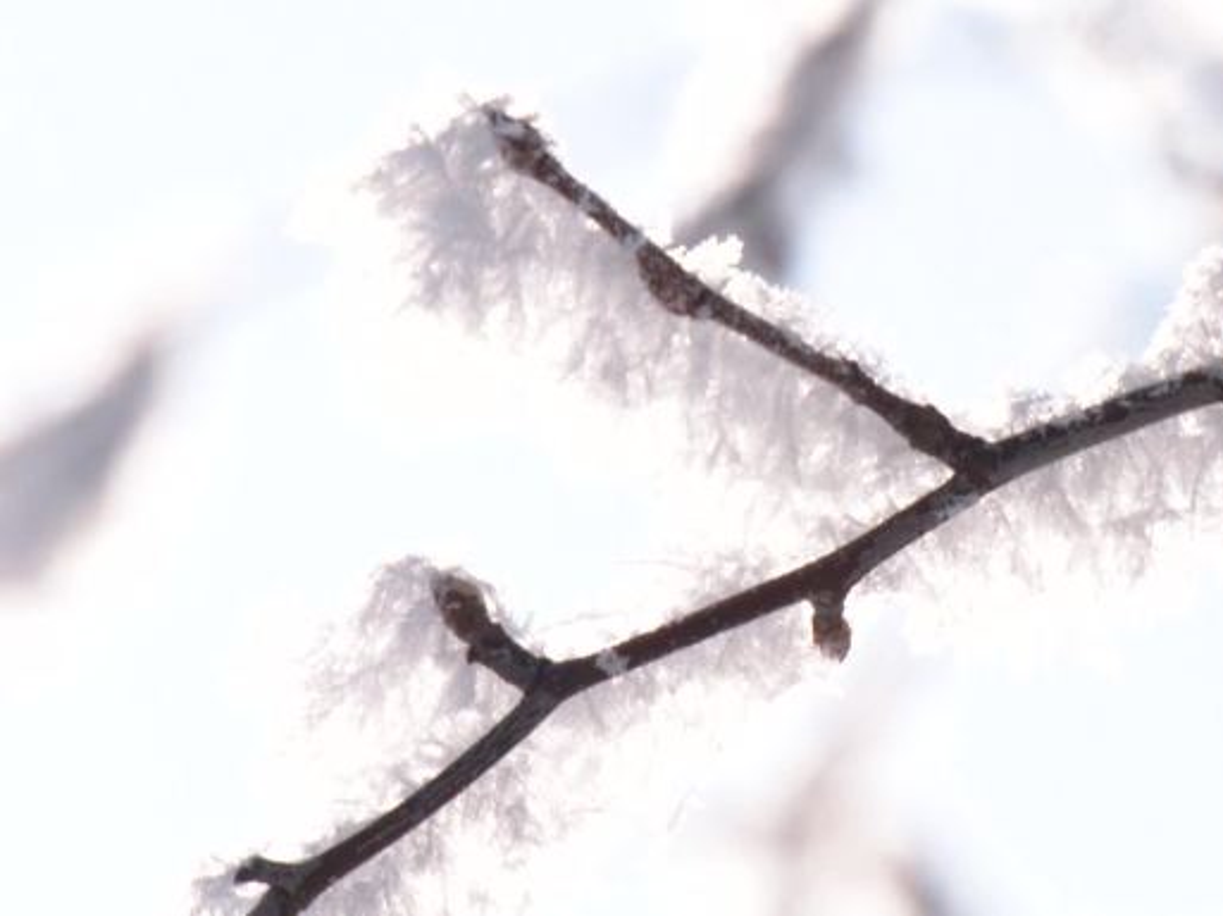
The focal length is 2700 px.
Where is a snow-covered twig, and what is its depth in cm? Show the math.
Position in the image: (728, 311)
Endpoints: (485, 110), (976, 468)
Span in pixels = sqrt((976 - 485)^2 + (468 - 110)^2) = 608 px
Actual span: about 4.6 cm
Distance from the camera = focal length * actual span / span in pixels = 2700 * 4.6 / 608 = 20.4 cm
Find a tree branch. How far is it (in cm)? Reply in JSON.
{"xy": [806, 588], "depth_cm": 20.6}
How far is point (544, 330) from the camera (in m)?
0.206
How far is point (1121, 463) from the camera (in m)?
0.214
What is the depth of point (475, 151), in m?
0.200
